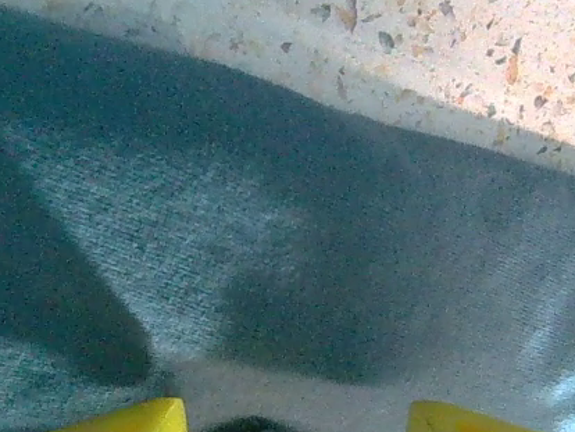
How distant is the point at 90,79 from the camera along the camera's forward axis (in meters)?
0.087

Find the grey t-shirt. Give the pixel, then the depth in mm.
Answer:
(331, 288), 105 mm

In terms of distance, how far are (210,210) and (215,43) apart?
0.030m

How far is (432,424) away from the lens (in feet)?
0.255

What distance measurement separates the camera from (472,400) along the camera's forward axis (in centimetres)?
12.2

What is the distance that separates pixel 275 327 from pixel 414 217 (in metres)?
0.035

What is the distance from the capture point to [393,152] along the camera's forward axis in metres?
0.108

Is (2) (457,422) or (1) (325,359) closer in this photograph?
(2) (457,422)

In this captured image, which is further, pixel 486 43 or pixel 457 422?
pixel 486 43

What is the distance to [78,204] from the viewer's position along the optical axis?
8.6 centimetres

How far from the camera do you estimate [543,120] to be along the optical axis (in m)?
0.123

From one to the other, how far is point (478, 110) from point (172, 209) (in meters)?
0.070

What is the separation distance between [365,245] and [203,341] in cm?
3.6

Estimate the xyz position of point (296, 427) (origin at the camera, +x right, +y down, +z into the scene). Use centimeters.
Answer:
(0.2, 4.4, 11.2)

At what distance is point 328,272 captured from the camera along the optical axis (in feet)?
0.343

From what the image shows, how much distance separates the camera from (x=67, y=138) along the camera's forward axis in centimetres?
8.4

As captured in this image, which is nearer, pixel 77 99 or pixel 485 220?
pixel 77 99

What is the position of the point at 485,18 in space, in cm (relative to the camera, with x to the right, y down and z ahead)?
(4.1, -4.1, 11.3)
